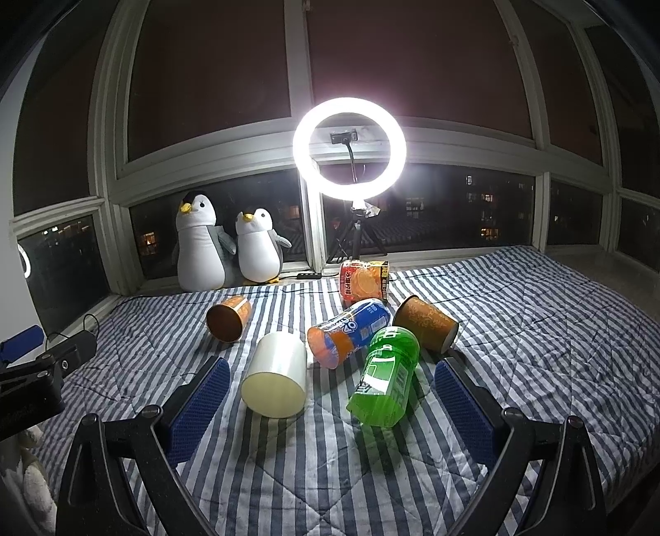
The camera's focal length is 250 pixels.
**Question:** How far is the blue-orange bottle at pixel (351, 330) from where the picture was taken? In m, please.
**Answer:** The depth is 0.353 metres.

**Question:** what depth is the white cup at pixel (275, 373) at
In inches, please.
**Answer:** Somewhere near 10.0 inches.

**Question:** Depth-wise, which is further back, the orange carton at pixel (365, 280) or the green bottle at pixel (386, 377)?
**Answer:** The orange carton, I'd say.

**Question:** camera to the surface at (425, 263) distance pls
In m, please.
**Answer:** It's about 0.764 metres away.

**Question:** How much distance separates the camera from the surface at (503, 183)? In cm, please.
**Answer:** The surface at (503, 183) sits about 73.6 centimetres away.

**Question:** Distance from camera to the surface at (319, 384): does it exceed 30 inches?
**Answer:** no

